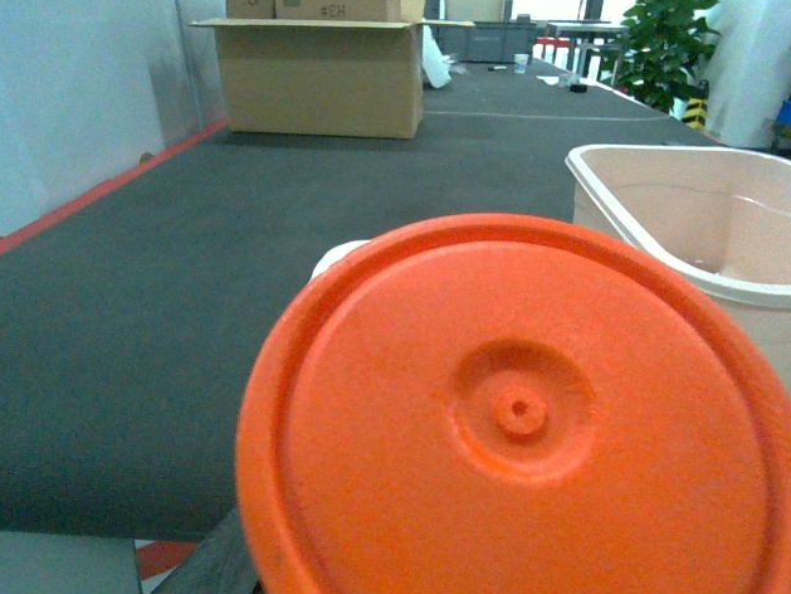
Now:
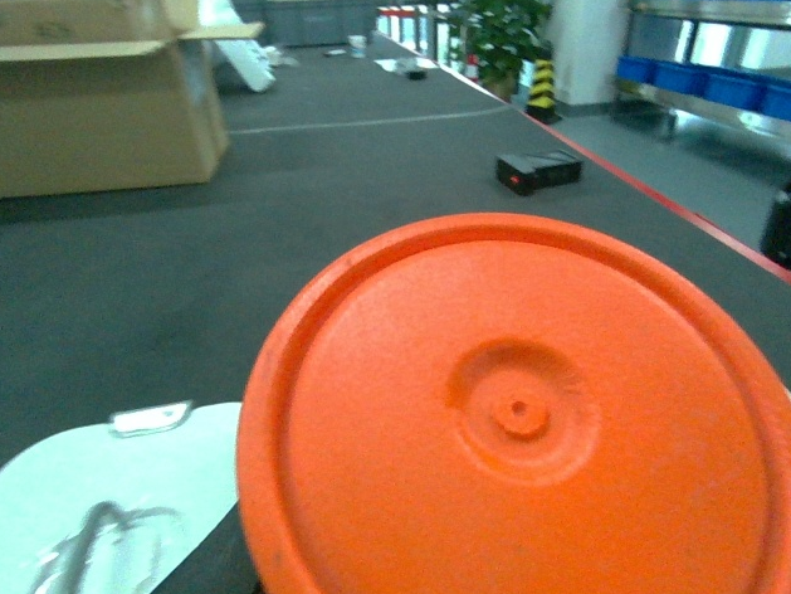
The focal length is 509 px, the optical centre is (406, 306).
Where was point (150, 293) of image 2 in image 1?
[386, 193]
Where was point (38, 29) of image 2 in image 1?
[322, 9]
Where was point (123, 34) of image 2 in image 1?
[379, 17]
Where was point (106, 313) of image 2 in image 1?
[358, 200]
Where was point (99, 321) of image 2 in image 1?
[355, 203]
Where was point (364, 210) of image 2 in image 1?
[541, 169]
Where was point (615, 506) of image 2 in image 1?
on the gripper
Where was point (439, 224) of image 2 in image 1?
moved
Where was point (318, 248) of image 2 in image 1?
[508, 186]
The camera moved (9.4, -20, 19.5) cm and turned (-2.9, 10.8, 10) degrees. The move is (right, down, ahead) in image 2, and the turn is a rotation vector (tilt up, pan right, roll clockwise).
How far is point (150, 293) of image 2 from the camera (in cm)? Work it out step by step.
Same point in image 1: (386, 193)
Lens distortion: small
Without the rotation = (386, 193) rotated by (2.9, -10.8, -10) degrees = (265, 176)
Shift in y = 176 - 293 = -117 px
Pixels from centre = 176 - 306 = -130 px
Depth = (focal length * move down - pixels from centre * move ahead) / shift = (509 * (-20) - (-130) * 19.5) / (-117) = (-10180 - (-2535)) / (-117) = -7645 / (-117) = 65.3 cm
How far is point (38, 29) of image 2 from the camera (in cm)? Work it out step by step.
Same point in image 1: (322, 9)
Lens distortion: small
Without the rotation = (322, 9) rotated by (2.9, -10.8, -10) degrees = (156, -17)
Shift in x = 156 - 38 = 118 px
Pixels from centre = 156 - 406 = -250 px
Depth = (focal length * move right - pixels from centre * move ahead) / shift = (509 * 9.4 - (-250) * 19.5) / 118 = (4784.6 - (-4875)) / 118 = 9659.6 / 118 = 81.9 cm
